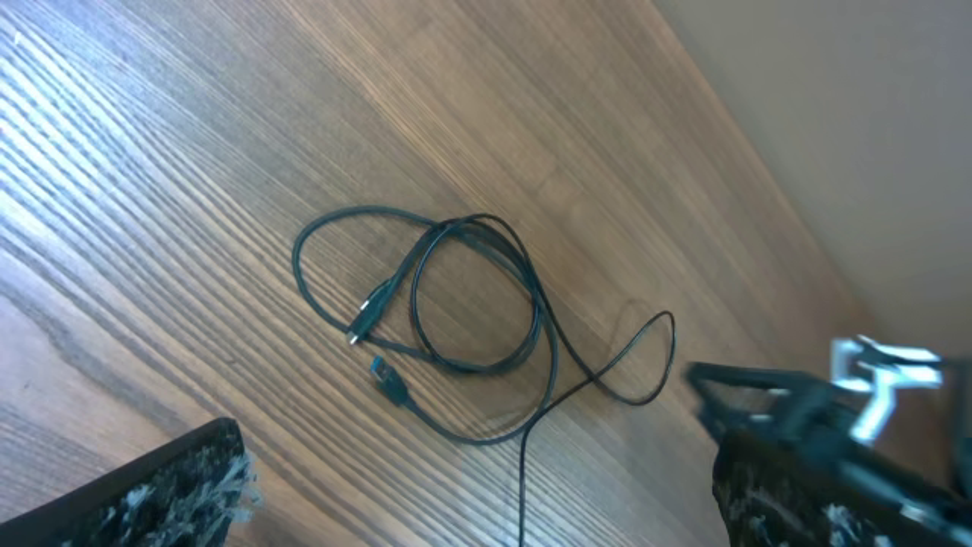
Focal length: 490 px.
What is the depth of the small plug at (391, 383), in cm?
35.0
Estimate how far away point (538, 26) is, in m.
0.469
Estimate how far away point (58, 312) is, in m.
0.253
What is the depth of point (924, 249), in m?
0.650
